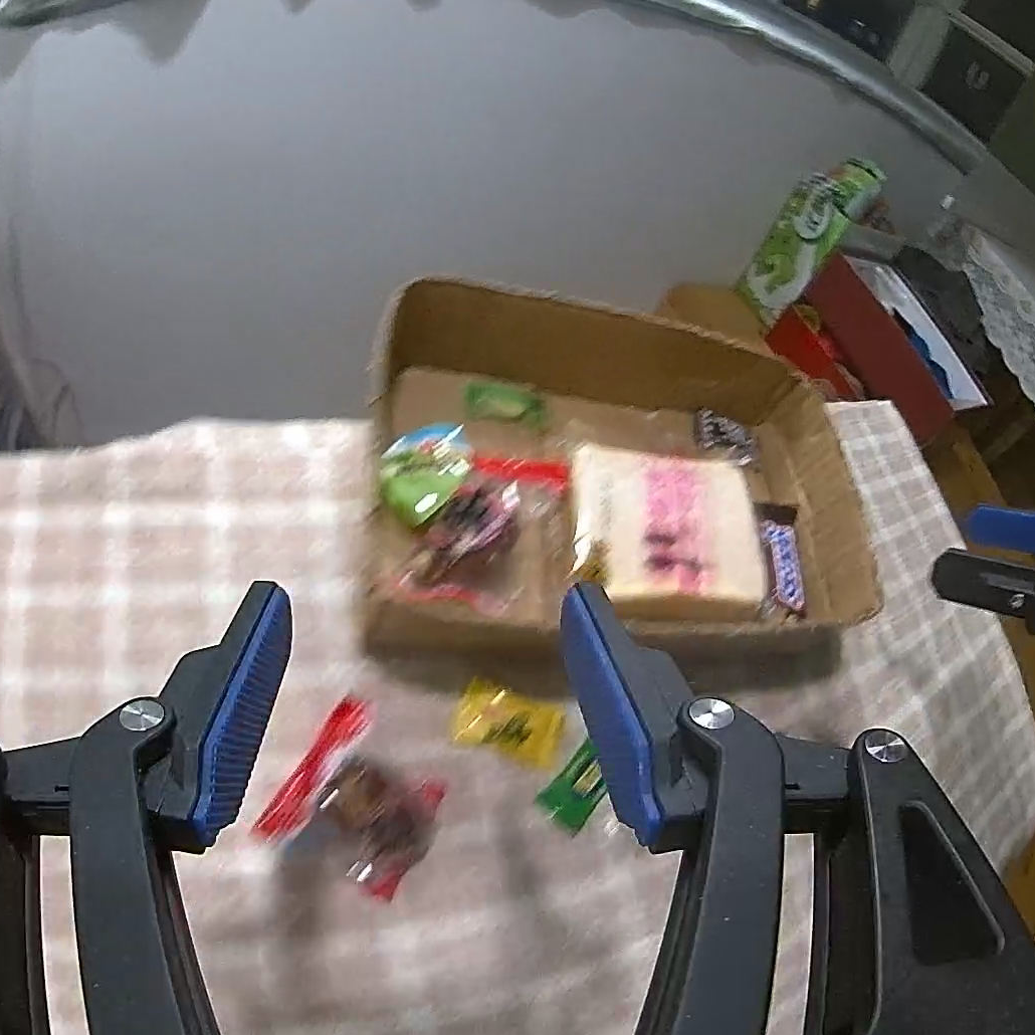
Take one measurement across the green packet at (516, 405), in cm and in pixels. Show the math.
Physical size ≈ 4.8 cm
Opposite edges: (464, 397), (547, 411)
Size in the image = sqrt((547 - 464)^2 + (411 - 397)^2) = 84 px
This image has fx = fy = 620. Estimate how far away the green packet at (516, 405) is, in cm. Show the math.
Depth = focal length * physical size / size in the image = 620 * 4.8 / 84 = 35.4 cm
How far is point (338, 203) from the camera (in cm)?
66.7
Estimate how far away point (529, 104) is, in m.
0.610
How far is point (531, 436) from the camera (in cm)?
32.9
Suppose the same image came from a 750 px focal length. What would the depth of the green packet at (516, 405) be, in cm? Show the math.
Depth = focal length * physical size / size in the image = 750 * 4.8 / 84 = 42.9 cm
